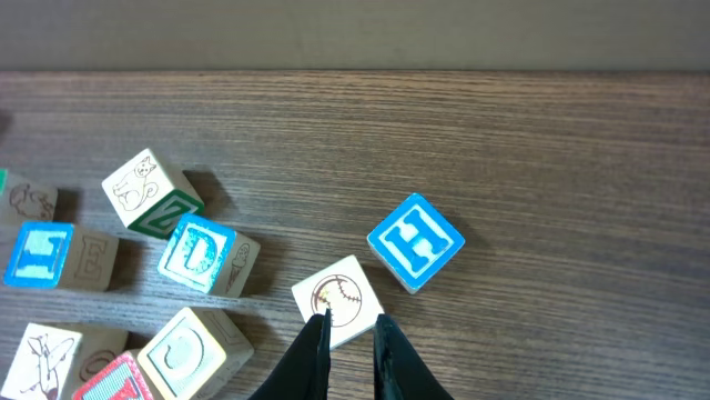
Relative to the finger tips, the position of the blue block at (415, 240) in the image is higher.
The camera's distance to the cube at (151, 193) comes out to 17 cm.
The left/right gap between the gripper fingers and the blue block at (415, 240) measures 3 cm right.
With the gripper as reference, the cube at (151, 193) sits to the left.
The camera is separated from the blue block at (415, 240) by 15 cm.
